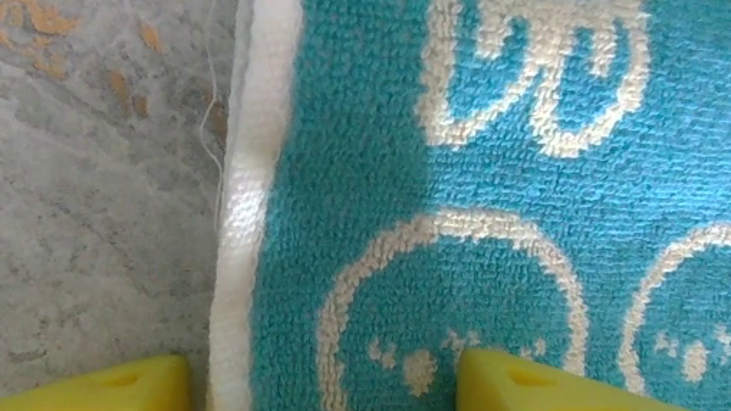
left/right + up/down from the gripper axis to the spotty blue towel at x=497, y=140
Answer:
2.8 cm to the right, then 3.7 cm up
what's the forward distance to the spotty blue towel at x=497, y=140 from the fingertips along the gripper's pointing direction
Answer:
About 1.5 cm
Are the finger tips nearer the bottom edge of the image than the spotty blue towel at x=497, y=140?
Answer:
Yes
